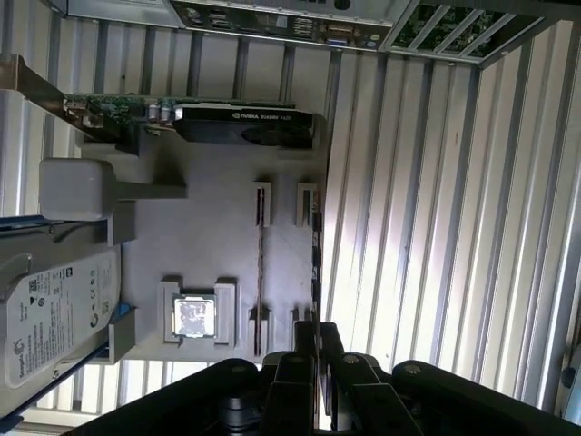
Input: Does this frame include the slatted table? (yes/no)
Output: Yes.
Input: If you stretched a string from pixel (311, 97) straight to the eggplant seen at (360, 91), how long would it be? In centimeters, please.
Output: I can't see the eggplant here.
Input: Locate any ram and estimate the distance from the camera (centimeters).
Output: (261, 272), 30.5 cm
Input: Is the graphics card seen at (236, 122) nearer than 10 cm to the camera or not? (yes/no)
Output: No.
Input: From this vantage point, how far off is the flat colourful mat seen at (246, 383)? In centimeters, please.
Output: This photo doesn't show any flat colourful mat.
